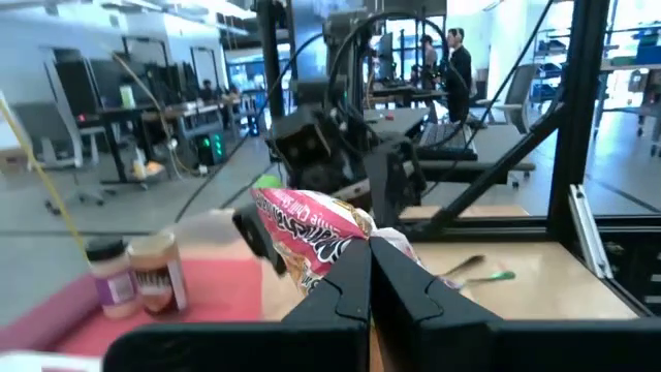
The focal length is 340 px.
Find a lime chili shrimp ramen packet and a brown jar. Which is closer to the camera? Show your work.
Lime chili shrimp ramen packet: at (313, 222), depth ≈ 11.7 cm
Brown jar: at (152, 249), depth ≈ 42.6 cm
Compare the depths: 11.7 < 42.6
Closer to the camera: lime chili shrimp ramen packet
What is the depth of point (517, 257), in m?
0.548
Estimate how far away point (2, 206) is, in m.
3.681
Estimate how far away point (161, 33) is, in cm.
496.1
